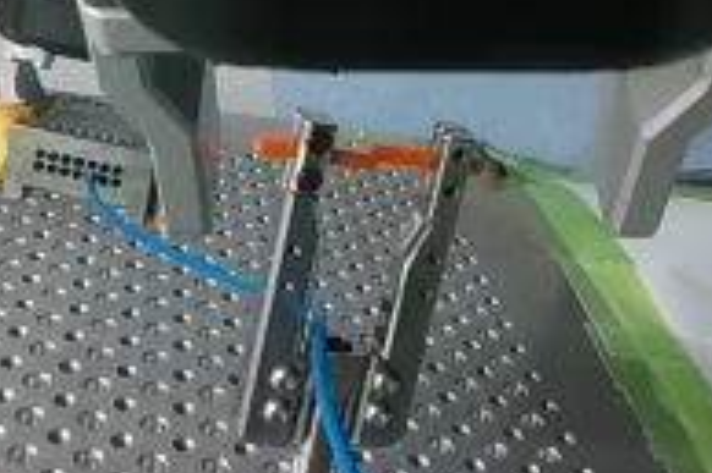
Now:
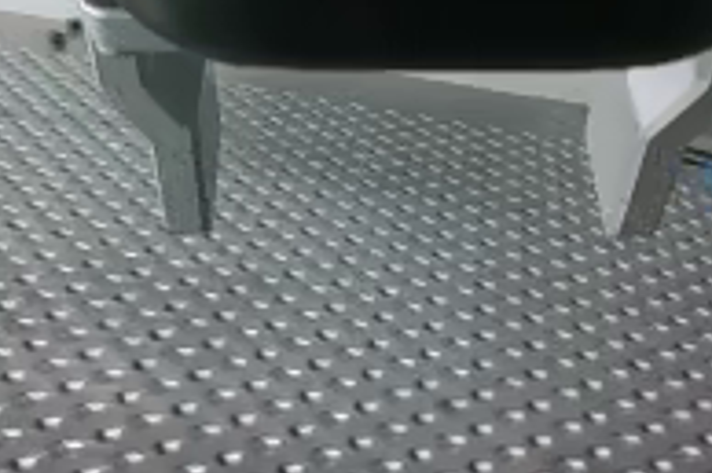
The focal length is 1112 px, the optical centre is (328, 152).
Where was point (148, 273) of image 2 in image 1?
out of view
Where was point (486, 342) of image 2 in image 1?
out of view
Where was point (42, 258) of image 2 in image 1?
out of view
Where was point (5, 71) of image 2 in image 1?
out of view
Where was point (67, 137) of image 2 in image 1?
out of view
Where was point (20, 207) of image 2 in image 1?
out of view
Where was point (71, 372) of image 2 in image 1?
out of view
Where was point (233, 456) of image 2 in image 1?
out of view
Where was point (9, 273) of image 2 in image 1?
out of view
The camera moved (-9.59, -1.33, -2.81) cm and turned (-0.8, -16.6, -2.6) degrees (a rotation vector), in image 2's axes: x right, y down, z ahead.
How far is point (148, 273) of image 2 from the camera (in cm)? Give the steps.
In image 1: out of view, so can't triangulate
Estimated depth ≈ 45.2 cm
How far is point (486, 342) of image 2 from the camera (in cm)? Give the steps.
In image 1: out of view, so can't triangulate
Estimated depth ≈ 43.4 cm
